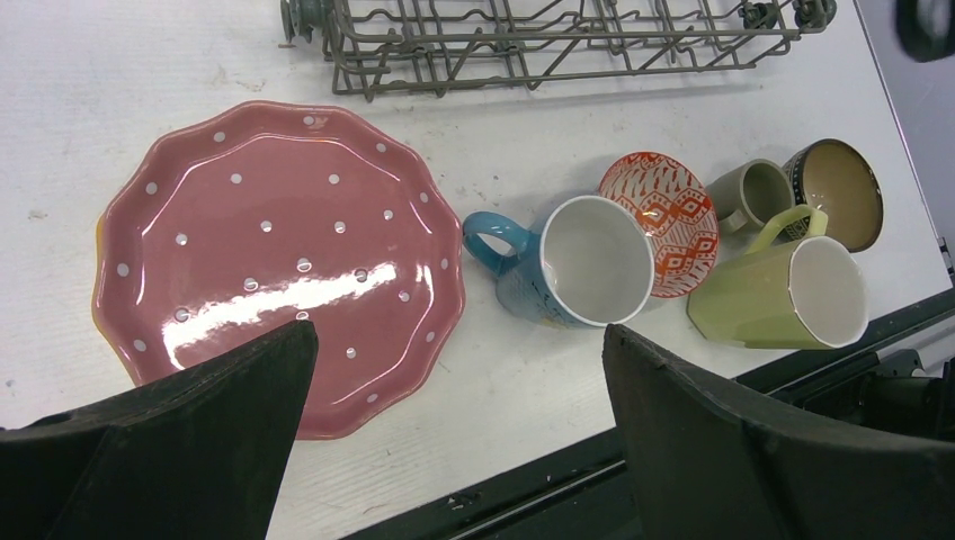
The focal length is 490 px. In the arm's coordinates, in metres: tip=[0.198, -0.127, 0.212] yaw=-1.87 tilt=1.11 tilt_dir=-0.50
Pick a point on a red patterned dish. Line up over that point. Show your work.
Red patterned dish: pixel (648, 182)
Spot straight below the gripper: (373, 349)
Gap right in the picture ≈ 0.229 m
Gap up in the picture ≈ 0.146 m
Picture right, in the arm's axes = (cos(yaw), sin(yaw)) = (cos(-1.87), sin(-1.87)) = (-0.295, -0.956)
Picture up, in the arm's axes = (-sin(yaw), cos(yaw)) = (0.956, -0.295)
Move = gap right * picture right + gap up * picture up = 0.229 * (-0.295, -0.956) + 0.146 * (0.956, -0.295) = (0.072, -0.262) m
Goal = tip + move = (0.198, -0.127) + (0.072, -0.262) = (0.270, -0.389) m
Length of the move = sqrt(0.072^2 + (-0.262)^2) = 0.272 m
Already lined up (within 0.02 m)? 0.272 >= 0.02, so no
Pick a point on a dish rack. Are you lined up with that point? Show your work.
Dish rack: pixel (675, 39)
Spot straight below the gripper: (373, 349)
Gap right in the picture ≈ 0.269 m
Gap up in the picture ≈ 0.293 m
Picture right, in the arm's axes = (cos(yaw), sin(yaw)) = (cos(-1.87), sin(-1.87)) = (-0.295, -0.956)
Picture up, in the arm's axes = (-sin(yaw), cos(yaw)) = (0.956, -0.295)
Move = gap right * picture right + gap up * picture up = 0.269 * (-0.295, -0.956) + 0.293 * (0.956, -0.295) = (0.201, -0.344) m
Goal = tip + move = (0.198, -0.127) + (0.201, -0.344) = (0.399, -0.471) m
Length of the move = sqrt(0.201^2 + (-0.344)^2) = 0.398 m
Lined up (within 0.02 m)? 0.398 >= 0.02, so no
